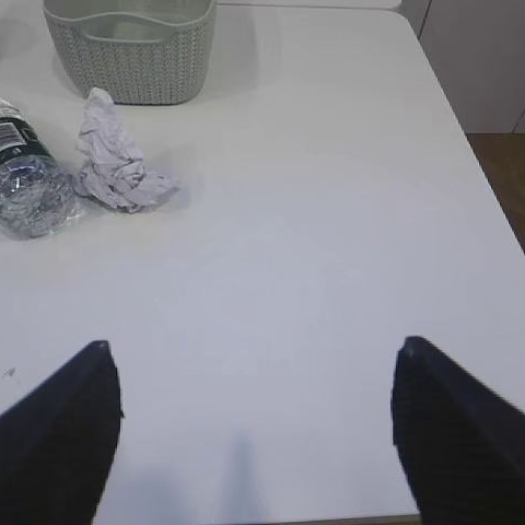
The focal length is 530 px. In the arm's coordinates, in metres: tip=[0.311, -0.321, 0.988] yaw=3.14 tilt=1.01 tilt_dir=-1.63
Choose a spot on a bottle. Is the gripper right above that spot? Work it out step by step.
Bottle: pixel (7, 163)
Going straight down, the gripper lands at: (218, 504)
Offset right in the image: about -0.156 m
Offset up in the image: about 0.220 m
Image right, in the arm's axes = (cos(yaw), sin(yaw)) = (cos(3.14), sin(3.14)) = (-1.000, 0.002)
Image up, in the arm's axes = (-sin(yaw), cos(yaw)) = (-0.002, -1.000)
Move = offset right * image right + offset up * image up = -0.156 * (-1.000, 0.002) + 0.220 * (-0.002, -1.000) = (0.156, -0.220) m
New position = tip + move = (0.311, -0.321) + (0.156, -0.220) = (0.467, -0.541) m
Length of the move = sqrt(0.156^2 + (-0.220)^2) = 0.270 m
Lined up (within 0.02 m)? 0.270 >= 0.02, so no
